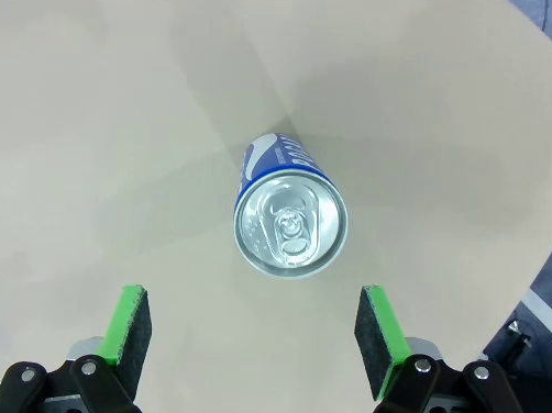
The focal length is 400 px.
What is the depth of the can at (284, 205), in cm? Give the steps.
Physical size ~ 5.1 cm
Opposite edges: (235, 205), (344, 205)
Size in pixels = 344 - 235 = 109 px
Depth = focal length * physical size / size in pixels = 400 * 5.1 / 109 = 18.7 cm
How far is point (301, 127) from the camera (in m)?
0.296
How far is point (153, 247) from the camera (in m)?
0.324
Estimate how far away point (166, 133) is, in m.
0.297
